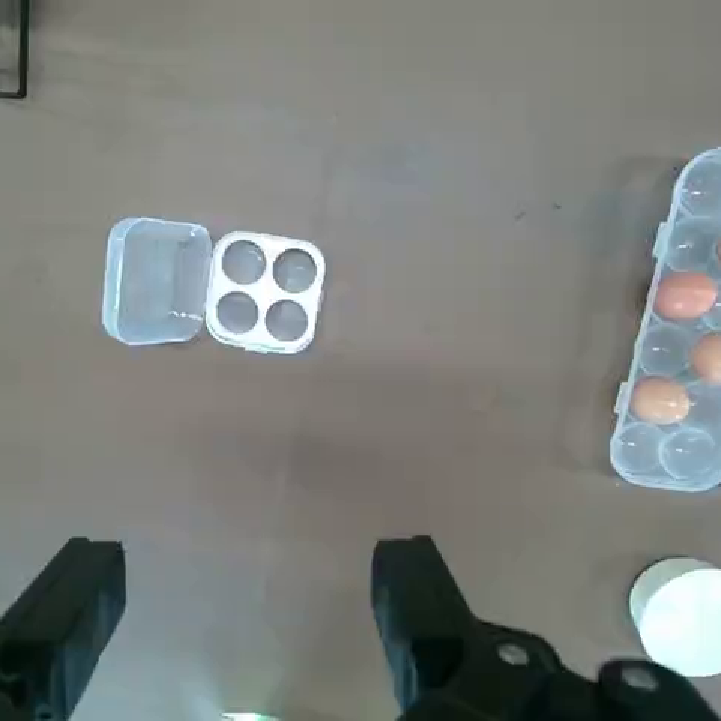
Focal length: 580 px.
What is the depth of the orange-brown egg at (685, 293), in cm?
51.6
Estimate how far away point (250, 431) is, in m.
0.59
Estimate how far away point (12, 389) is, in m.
0.59
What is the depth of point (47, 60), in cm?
52.4
